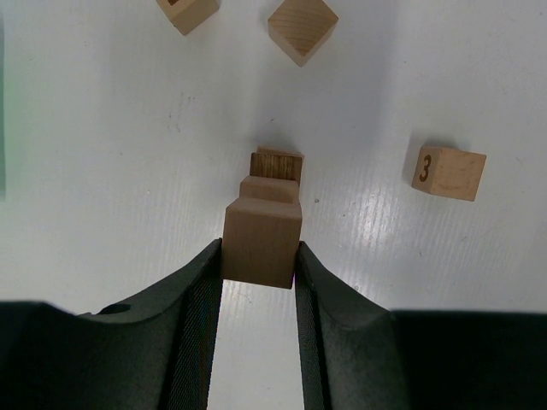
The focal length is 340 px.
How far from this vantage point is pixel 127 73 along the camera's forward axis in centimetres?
22.6

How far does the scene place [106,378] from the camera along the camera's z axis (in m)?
0.051

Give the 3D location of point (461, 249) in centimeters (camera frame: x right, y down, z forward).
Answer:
(14.0, 3.2, 24.5)

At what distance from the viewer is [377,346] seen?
39 mm

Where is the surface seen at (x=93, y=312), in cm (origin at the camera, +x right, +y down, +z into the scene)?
(-14.2, 8.4, 26.3)

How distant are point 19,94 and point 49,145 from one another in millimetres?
39

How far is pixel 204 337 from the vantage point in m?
0.103

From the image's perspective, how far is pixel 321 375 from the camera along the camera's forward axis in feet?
0.196

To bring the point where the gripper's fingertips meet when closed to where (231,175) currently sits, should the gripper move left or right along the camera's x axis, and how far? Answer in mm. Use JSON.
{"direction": "left", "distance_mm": 23}

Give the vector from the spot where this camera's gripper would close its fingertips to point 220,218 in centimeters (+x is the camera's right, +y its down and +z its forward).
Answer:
(-3.2, -0.9, 9.6)

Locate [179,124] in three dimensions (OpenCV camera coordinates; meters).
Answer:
(-0.064, -0.058, 0.232)

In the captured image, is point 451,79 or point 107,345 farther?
point 451,79

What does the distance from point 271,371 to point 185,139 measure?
194 millimetres

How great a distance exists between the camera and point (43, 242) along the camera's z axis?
0.253m

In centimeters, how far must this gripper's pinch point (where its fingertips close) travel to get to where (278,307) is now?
12.4

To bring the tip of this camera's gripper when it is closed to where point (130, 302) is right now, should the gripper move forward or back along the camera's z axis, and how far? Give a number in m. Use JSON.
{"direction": "back", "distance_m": 0.069}

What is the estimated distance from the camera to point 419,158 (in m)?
0.231

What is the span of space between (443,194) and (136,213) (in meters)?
0.211

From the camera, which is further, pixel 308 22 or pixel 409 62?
pixel 409 62

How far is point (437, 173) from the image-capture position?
0.206 m

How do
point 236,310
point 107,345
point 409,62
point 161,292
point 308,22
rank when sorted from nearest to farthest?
point 107,345, point 161,292, point 308,22, point 409,62, point 236,310

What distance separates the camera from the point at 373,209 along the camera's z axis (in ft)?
0.789

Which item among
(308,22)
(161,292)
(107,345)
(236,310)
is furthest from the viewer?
(236,310)

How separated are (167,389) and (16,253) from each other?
25.4 centimetres

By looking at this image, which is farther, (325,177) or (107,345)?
(325,177)

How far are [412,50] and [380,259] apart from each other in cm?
14.5

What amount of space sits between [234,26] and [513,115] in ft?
0.646
